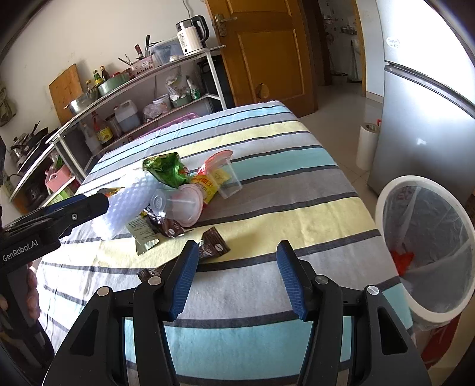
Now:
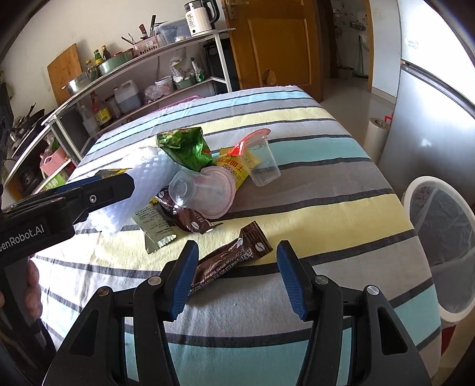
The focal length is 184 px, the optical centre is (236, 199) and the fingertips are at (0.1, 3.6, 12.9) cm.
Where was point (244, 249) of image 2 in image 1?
[204, 249]
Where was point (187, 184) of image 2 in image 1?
[162, 200]
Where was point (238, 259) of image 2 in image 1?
[199, 256]
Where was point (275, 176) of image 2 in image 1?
[237, 189]
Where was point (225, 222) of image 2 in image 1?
[196, 228]
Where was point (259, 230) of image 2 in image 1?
[217, 234]
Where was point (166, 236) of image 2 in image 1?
[150, 240]
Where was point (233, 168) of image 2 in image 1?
[204, 185]
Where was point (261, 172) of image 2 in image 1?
[227, 186]
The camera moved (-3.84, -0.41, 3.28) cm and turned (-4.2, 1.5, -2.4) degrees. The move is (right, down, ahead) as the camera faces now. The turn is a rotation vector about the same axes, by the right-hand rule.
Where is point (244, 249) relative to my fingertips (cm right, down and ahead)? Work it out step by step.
Match in image 1: (204, 249)
Lens distortion: small
With the camera's turn undone = (204, 249) rotated by (4.2, -1.5, 2.4) degrees = (198, 234)
Disparity in x = 198 − 244 = -46 px
Pixels from centre = 198 − 236 = -38 px
Depth = (focal length × move right − pixels from centre × move ahead) ÷ disparity = (184 × (-3.84) − (-38) × 3.28) ÷ (-46) = (-706.56 − (-124.64)) ÷ (-46) = -581.92 ÷ (-46) = 12.7 cm
Right of the camera = (x − centre x) × depth ÷ focal length = (244 − 236) × 12.7 ÷ 184 = 0.6 cm
Down from the camera = (y − centre y) × depth ÷ focal length = (249 − 199) × 12.7 ÷ 184 = 3.5 cm
Offset = (right, down, depth) − fingertips = (0.6, 3.5, 12.7) − (0.1, 3.6, 12.9) = (0.5, -0.1, -0.2) cm
Between the fingers? yes
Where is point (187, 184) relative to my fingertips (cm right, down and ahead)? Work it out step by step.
Match in image 1: (162, 200)
Lens distortion: too large to triangulate
Depth by eye ≈ 12.9 cm
Right of the camera = (x − centre x) × depth ÷ focal length = (187 − 236) × 12.9 ÷ 184 = -3.4 cm
Down from the camera = (y − centre y) × depth ÷ focal length = (184 − 199) × 12.9 ÷ 184 = -1.1 cm
Offset = (right, down, depth) − fingertips = (-3.4, -1.1, 12.9) − (0.1, 3.6, 12.9) = (-3.5, -4.7, 0.0) cm
Between the fingers? no
